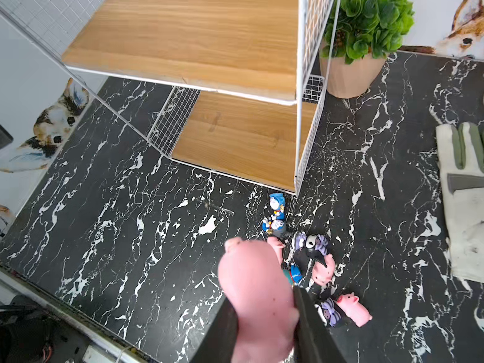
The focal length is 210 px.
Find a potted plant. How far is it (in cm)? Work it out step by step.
Pixel: (376, 13)
Opposite edges: (335, 38), (398, 48)
Size in the image = sqrt((398 - 335)^2 + (48 - 38)^2) = 64 px
Real size ≈ 9.8 cm
Depth = focal length * real size / size in the image = 210 * 9.8 / 64 = 32.2 cm
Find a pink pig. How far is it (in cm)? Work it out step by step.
Pixel: (253, 281)
Opposite edges: (231, 303), (293, 294)
Size in the image = sqrt((293 - 231)^2 + (303 - 294)^2) = 63 px
Real size ≈ 2.4 cm
Depth = focal length * real size / size in the image = 210 * 2.4 / 63 = 8.0 cm
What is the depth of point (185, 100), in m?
0.525
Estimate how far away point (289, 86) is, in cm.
17.7
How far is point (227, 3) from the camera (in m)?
0.230
